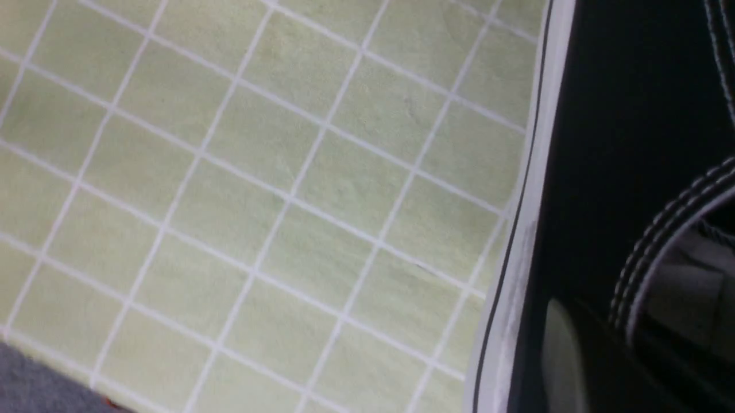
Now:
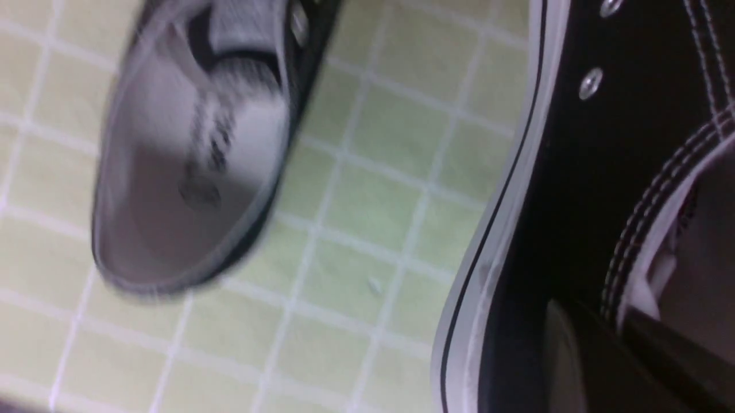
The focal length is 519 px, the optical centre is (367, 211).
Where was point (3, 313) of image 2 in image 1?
[224, 370]
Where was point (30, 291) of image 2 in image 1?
[254, 351]
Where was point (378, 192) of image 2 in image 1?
hidden
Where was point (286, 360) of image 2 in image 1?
out of view
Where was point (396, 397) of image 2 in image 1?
out of view
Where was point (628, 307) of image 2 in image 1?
on the gripper
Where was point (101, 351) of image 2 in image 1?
out of view
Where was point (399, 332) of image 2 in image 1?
out of view
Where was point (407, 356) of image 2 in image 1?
out of view
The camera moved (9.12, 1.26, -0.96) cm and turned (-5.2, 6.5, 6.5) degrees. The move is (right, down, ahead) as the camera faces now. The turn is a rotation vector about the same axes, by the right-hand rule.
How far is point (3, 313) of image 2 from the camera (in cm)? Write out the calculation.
Match in image 1: (224, 370)
Lens distortion: small
Corrected for the turn = (224, 370) rotated by (5.2, -6.5, -6.5) degrees = (180, 343)
Parallax in x = 180 - 3 = 177 px
Pixels from centre = 180 - 367 = -187 px
Depth = (focal length * move right - pixels from centre * move ahead) / parallax = (519 * 9.12 - (-187) * (-0.96)) / 177 = (4733.28 - 179.52) / 177 = 4553.76 / 177 = 25.7 cm
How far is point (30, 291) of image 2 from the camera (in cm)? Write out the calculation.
Match in image 1: (254, 351)
Lens distortion: small
Corrected for the turn = (254, 351) rotated by (5.2, -6.5, -6.5) degrees = (208, 320)
Parallax in x = 208 - 30 = 178 px
Pixels from centre = 208 - 367 = -159 px
Depth = (focal length * move right - pixels from centre * move ahead) / parallax = (519 * 9.12 - (-159) * (-0.96)) / 178 = (4733.28 - 152.64) / 178 = 4580.64 / 178 = 25.7 cm
